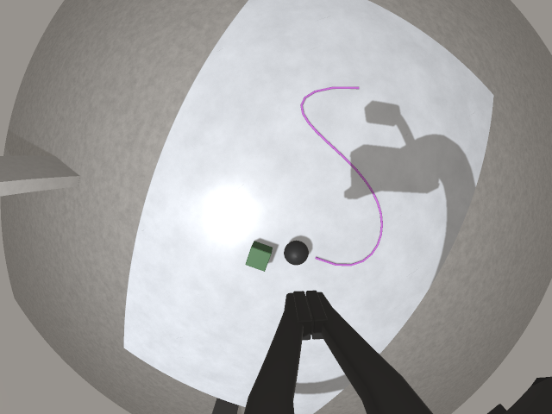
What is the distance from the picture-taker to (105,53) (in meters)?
1.102

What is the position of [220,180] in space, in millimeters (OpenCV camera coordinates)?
(-92, -44, 346)

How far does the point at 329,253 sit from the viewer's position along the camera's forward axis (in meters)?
0.354

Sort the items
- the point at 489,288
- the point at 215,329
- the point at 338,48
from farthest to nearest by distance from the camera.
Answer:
the point at 489,288, the point at 215,329, the point at 338,48

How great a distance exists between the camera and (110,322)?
145.9 centimetres

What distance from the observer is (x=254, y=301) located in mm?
375

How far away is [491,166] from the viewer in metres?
1.085

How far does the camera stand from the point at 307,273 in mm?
362

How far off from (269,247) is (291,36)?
1.247 ft

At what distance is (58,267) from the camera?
1.434 meters

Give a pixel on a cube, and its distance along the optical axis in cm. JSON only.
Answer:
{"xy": [259, 256], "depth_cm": 32.6}

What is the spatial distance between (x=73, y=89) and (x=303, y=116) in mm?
2336

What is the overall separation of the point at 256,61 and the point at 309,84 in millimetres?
101

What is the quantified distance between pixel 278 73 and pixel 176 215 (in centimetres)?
30.5

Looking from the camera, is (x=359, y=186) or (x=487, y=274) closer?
(x=359, y=186)

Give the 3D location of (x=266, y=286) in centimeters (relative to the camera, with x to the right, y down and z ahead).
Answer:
(-1.6, 14.4, 36.9)

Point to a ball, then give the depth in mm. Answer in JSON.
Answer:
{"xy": [296, 253], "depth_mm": 317}

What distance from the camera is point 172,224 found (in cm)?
36.2

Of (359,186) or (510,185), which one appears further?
(510,185)
